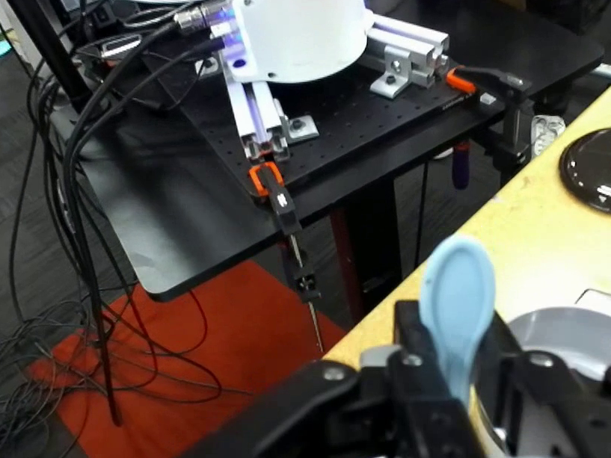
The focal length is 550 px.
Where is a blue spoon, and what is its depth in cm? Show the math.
Location: (457, 294)
Endpoints: (419, 312), (489, 325)
Apparent size = √((489 - 419)² + (325 - 312)²) = 71 px
True size ≈ 2.0 cm
Depth = focal length × true size / apparent size = 550 × 2.0 / 71 = 15.5 cm
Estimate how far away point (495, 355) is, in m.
0.14
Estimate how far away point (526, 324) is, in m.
0.39
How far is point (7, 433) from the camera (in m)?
1.20
